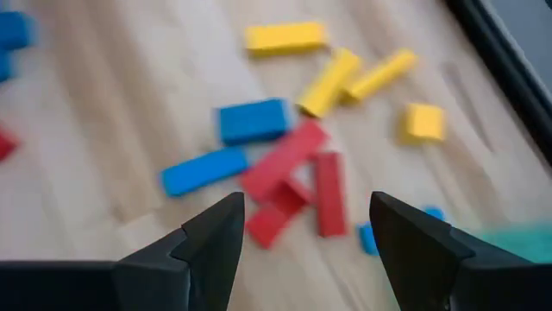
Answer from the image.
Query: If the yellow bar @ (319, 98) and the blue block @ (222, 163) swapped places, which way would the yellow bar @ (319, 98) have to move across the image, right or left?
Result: Left
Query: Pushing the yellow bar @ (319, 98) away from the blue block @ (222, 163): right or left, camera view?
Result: Right
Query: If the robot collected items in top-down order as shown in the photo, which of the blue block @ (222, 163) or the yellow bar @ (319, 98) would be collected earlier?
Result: The yellow bar
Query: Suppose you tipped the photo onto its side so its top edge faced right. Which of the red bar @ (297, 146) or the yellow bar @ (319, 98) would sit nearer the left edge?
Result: The red bar
